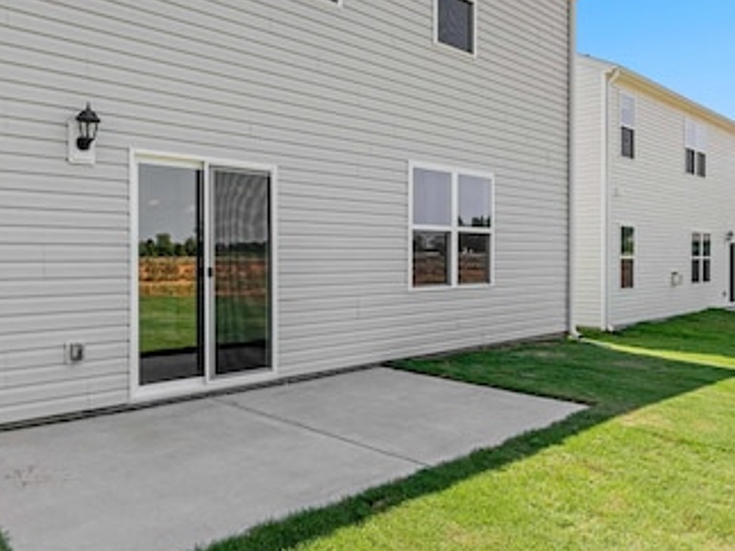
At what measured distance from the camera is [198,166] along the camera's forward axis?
5700 millimetres

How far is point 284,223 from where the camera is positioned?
6.33m

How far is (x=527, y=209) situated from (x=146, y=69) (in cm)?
597

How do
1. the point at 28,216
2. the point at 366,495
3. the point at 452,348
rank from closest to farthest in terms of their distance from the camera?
the point at 366,495 < the point at 28,216 < the point at 452,348

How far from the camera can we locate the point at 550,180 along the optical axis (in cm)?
1016

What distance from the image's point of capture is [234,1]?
5913 millimetres

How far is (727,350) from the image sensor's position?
10.4 m

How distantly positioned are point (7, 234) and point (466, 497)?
3539 millimetres

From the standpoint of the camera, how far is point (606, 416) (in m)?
5.36

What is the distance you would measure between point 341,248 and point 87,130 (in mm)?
2868

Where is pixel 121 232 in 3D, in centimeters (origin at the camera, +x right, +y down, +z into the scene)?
(-197, -34, 511)

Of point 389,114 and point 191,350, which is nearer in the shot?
point 191,350

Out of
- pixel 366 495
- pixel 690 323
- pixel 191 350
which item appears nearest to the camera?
pixel 366 495

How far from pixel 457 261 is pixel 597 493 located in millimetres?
4941

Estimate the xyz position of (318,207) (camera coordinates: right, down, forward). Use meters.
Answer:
(-0.51, -0.68, 6.67)

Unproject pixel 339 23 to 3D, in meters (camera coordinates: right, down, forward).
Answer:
(-0.32, -2.56, 6.93)

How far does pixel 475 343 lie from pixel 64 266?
215 inches

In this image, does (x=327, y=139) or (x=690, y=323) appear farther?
(x=690, y=323)

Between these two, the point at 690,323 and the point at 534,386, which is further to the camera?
the point at 690,323

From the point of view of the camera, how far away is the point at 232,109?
5893 millimetres

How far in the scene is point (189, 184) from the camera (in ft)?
18.5

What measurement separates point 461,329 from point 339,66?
140 inches

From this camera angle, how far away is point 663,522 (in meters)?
3.29
